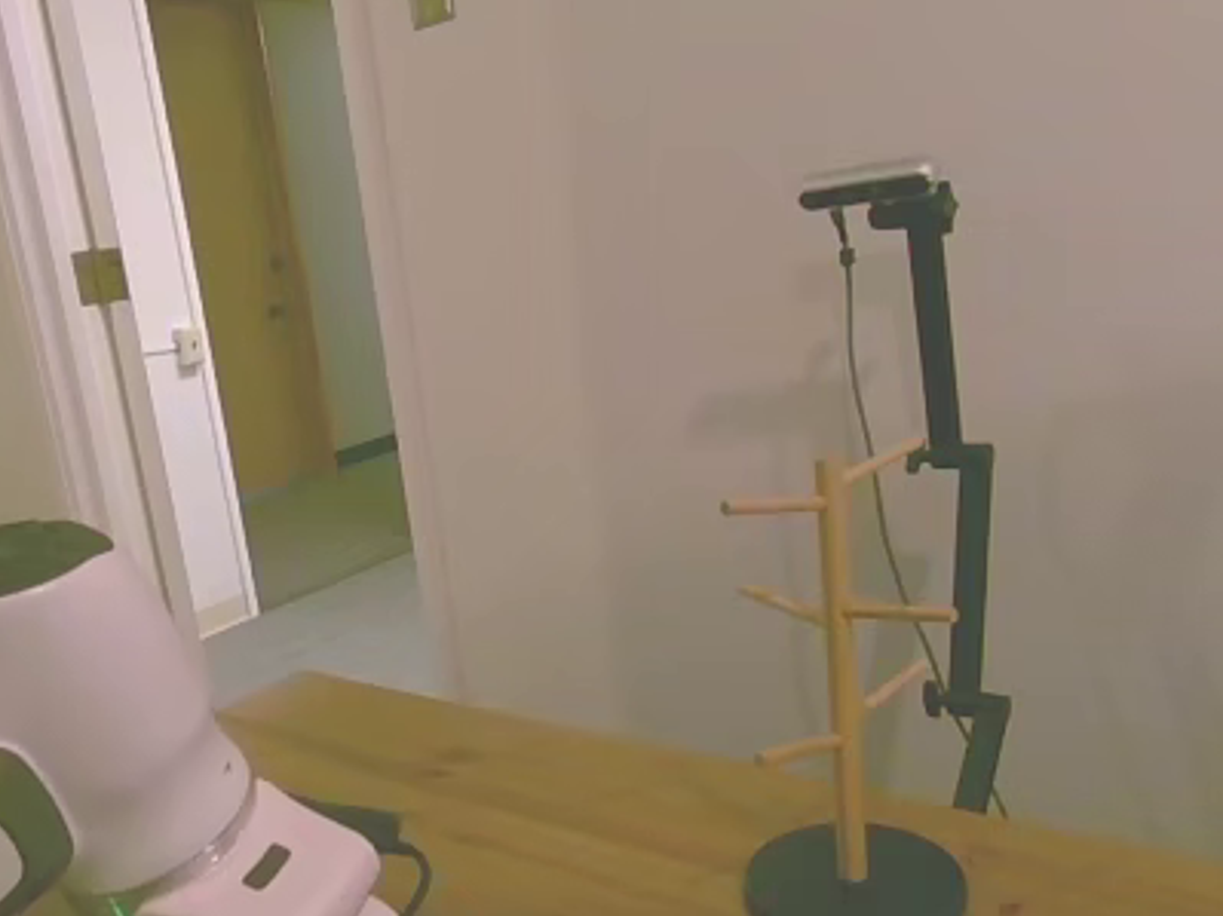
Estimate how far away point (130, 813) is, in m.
0.446
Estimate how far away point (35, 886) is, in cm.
41.8
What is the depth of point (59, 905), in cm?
55.1
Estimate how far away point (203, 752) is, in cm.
46.5
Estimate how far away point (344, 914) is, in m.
0.462
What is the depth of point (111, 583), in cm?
43.1
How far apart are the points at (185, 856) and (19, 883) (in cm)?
6.5
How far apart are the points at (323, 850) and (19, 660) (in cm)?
14.1
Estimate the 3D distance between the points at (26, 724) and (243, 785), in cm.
9.7
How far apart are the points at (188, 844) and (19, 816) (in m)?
0.070
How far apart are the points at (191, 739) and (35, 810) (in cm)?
6.3
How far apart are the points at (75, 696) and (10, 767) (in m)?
0.031
